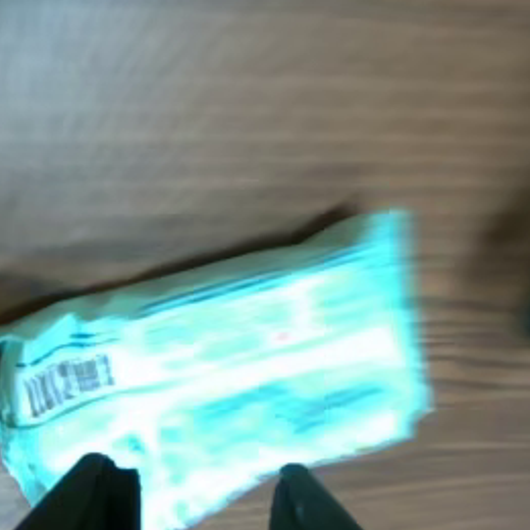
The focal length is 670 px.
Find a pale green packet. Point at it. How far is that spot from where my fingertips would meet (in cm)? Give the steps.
Where the fingertips would meet: pixel (189, 490), depth ≈ 9.5 cm
Pale green packet: pixel (223, 369), depth ≈ 18.4 cm
Ahead = object depth - fingertip depth = 18.4 - 9.5 = 8.9 cm
Right of the fingertips ≈ 0.9 cm
Down from the fingertips ≈ -0.2 cm
Total distance = sqrt(ahead^2 + right^2 + down^2) = sqrt(8.9^2 + 0.9^2 + (-0.2)^2) = 8.9 cm
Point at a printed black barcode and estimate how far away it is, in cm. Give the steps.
Location: (74, 378)
Opposite edges: (29, 397), (110, 362)
Apparent span = sqrt((110 - 29)^2 + (397 - 362)^2) = 88 px
Real span ≈ 2.2 cm
Distance from the camera = focal length * real span / apparent span = 670 * 2.2 / 88 = 16.8 cm
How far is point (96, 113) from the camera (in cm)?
17.1
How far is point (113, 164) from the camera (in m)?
0.18
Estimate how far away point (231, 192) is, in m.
0.19
